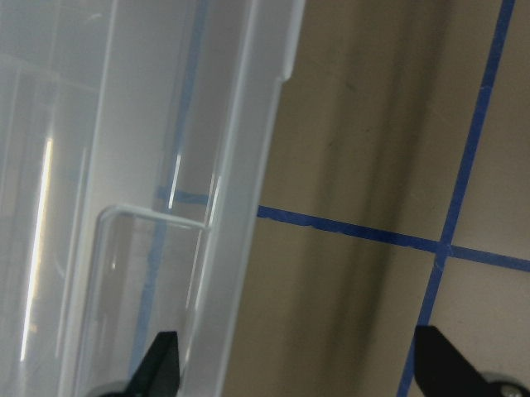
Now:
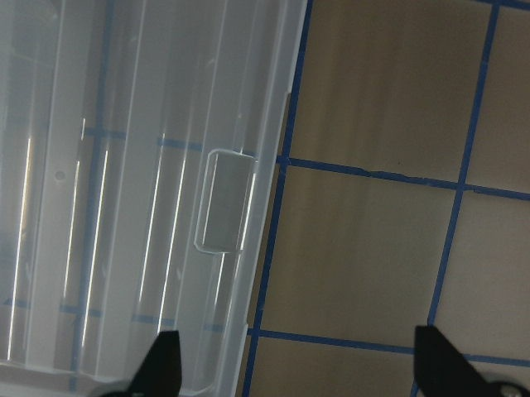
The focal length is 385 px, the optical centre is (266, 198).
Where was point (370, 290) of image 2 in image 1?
out of view
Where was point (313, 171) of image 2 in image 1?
[485, 267]
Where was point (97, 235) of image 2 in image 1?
hidden
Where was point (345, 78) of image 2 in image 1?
out of view
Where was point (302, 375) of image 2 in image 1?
out of view
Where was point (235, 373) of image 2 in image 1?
out of view
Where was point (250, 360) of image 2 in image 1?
out of view
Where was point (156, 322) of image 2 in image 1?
out of view
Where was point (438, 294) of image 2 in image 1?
out of view
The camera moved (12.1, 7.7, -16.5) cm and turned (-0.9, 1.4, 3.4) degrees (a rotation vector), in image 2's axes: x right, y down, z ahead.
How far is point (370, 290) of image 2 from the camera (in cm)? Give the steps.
In image 1: out of view, so can't triangulate
Depth by eye ≈ 52.3 cm
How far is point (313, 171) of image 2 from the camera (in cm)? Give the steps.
In image 1: (485, 267)
Lens distortion: small
Without the rotation = (485, 267) rotated by (0.9, -1.4, -3.4) degrees = (476, 247)
Shift in x = 476 − 313 = 163 px
Pixels from centre = 476 − 266 = 210 px
Depth = (focal length × move right − pixels from centre × move ahead) / shift = (385 × 12.1 − 210 × (-16.5)) / 163 = (4658.5 − (-3465)) / 163 = 8123.5 / 163 = 49.8 cm
